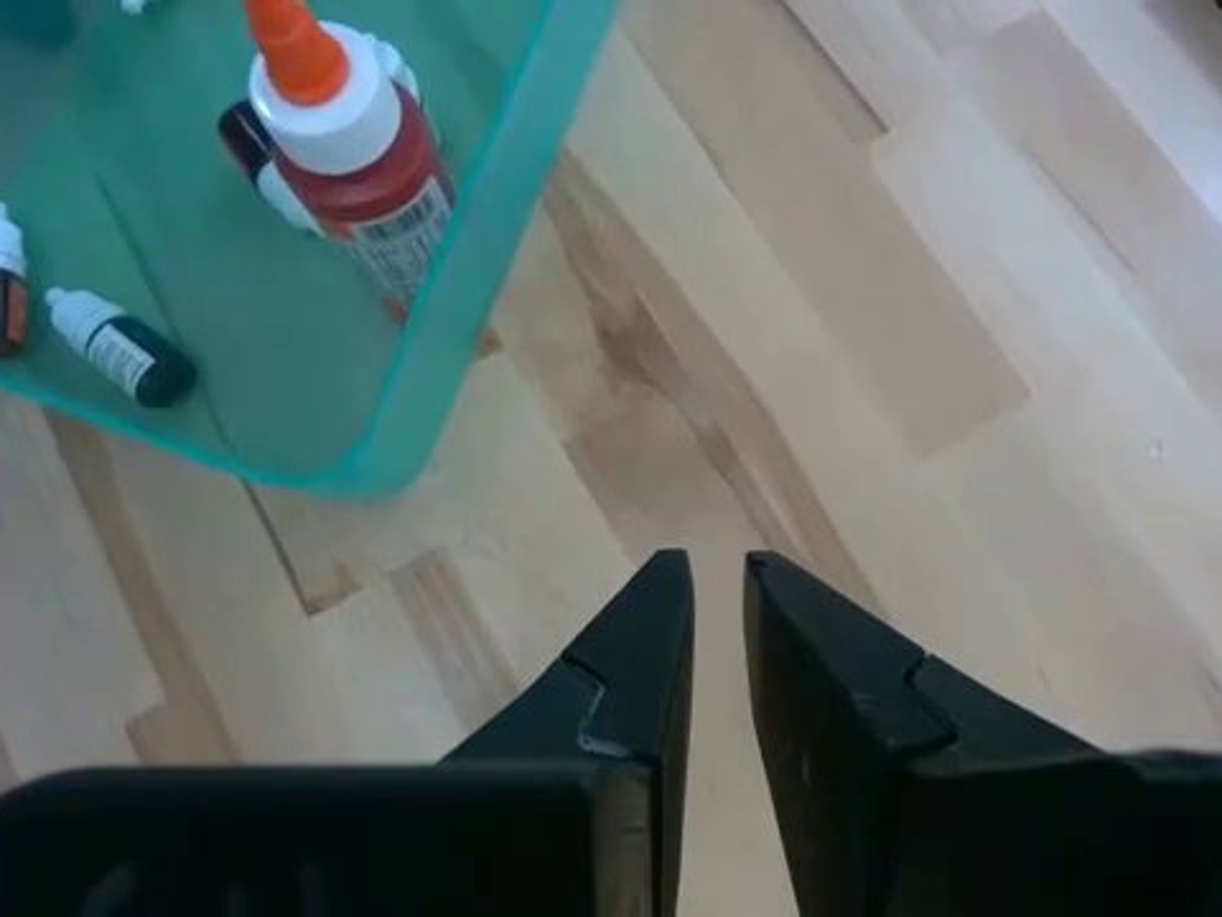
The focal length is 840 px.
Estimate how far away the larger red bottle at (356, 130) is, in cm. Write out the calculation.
Real size ≈ 3.2 cm
Edge pixels: (288, 179), (409, 94)
Apparent size = √((409 − 288)² + (179 − 94)²) = 148 px
Distance = focal length × real size / apparent size = 840 × 3.2 / 148 = 18.2 cm
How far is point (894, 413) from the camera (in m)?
0.252
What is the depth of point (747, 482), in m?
0.247
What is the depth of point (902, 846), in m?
0.063
